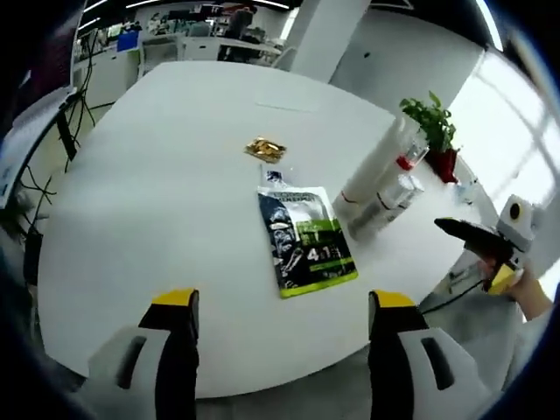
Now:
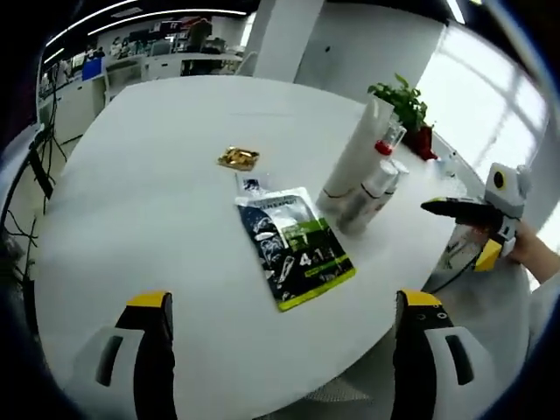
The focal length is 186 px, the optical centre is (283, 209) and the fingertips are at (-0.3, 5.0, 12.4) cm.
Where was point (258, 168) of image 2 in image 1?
[283, 162]
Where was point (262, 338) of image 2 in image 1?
[260, 320]
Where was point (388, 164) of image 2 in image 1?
[406, 179]
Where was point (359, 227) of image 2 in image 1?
[369, 234]
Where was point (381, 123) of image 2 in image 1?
[406, 139]
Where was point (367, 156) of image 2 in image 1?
[388, 167]
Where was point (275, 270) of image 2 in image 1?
[283, 259]
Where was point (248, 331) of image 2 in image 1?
[248, 311]
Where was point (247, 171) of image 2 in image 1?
[272, 163]
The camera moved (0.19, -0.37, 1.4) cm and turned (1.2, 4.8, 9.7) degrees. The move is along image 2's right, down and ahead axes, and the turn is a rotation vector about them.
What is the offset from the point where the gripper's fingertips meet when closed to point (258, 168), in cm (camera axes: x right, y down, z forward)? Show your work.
Same point in image 1: (283, 162)
Lens distortion: small
With the camera's turn undone = (283, 162) rotated by (-1.2, -4.8, -9.7) degrees = (260, 168)
Shift in x = 260 − 258 = 2 px, too small to triangulate
Depth ≈ 31.6 cm
Right of the camera ≈ -4.4 cm
Down from the camera ≈ -7.2 cm
From the fingertips = (right, down, depth) − fingertips = (-4.4, -7.2, 31.6) − (-0.3, 5.0, 12.4) = (-4.1, -12.2, 19.2) cm
Would the fingertips close on that exact spot? no
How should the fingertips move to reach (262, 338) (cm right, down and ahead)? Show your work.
Same point in image 1: (260, 320)
Lens distortion: too large to triangulate
Depth ≈ 15.2 cm
Right of the camera ≈ -2.2 cm
Down from the camera ≈ 12.8 cm
From the fingertips = (right, down, depth) − fingertips = (-2.2, 12.8, 15.2) − (-0.3, 5.0, 12.4) = (-1.9, 7.8, 2.8) cm
Would the fingertips close on that exact spot? no
